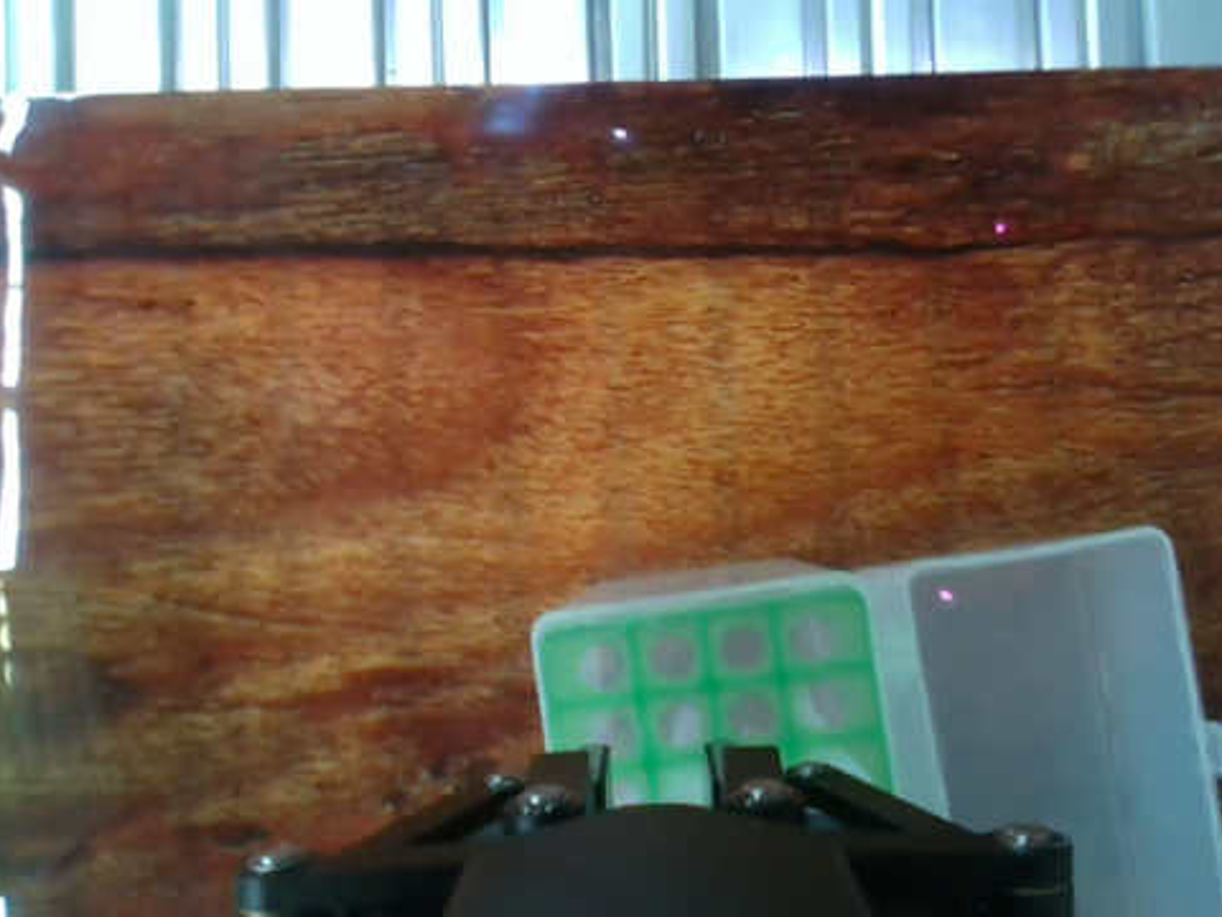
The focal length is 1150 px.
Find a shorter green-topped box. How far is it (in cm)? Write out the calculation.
Position in the image: (693, 661)
Endpoints: (544, 712), (874, 669)
Apparent span = √((874 - 544)² + (712 - 669)²) = 333 px
Real span ≈ 8.3 cm
Distance = focal length · real span / apparent span = 1150 · 8.3 / 333 = 28.7 cm
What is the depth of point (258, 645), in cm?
42.0
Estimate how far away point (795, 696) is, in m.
0.285
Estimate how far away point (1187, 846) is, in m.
0.333
